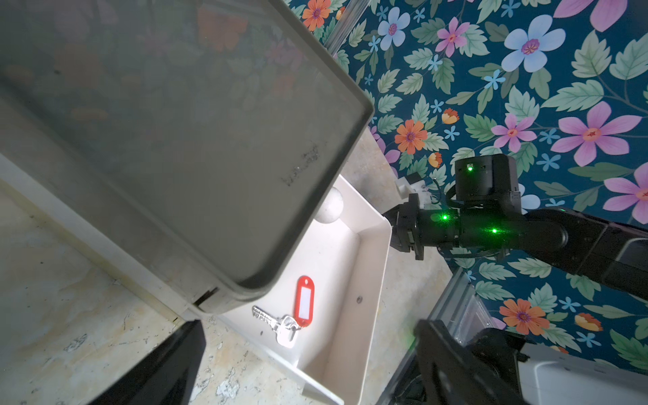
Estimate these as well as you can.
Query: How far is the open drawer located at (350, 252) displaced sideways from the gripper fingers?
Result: From here, 51 millimeters to the right.
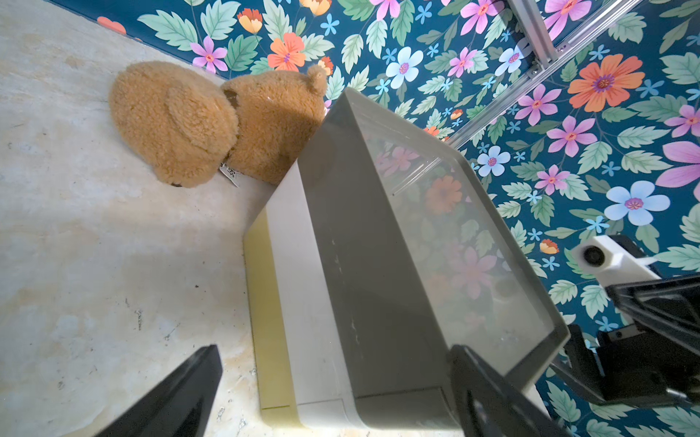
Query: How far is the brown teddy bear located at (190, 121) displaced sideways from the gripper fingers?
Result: From here, 137 millimeters to the left.
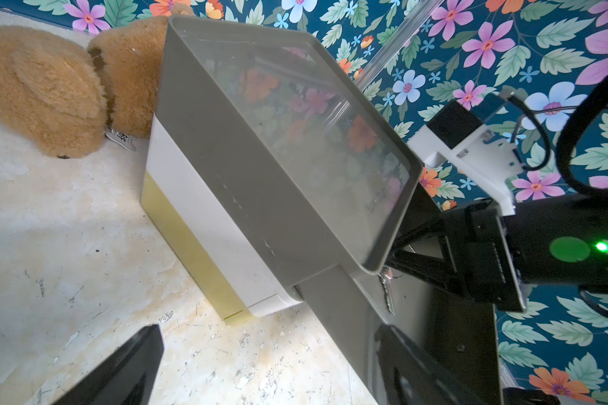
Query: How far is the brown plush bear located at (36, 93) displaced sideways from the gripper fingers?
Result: From here, 214 millimeters to the left.
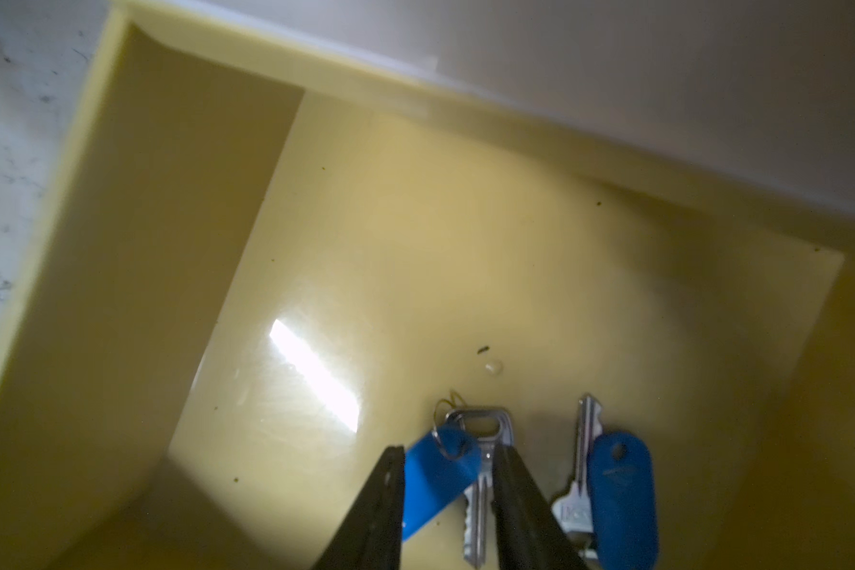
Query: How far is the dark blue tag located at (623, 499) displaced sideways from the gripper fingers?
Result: From here, 63 millimeters to the right.
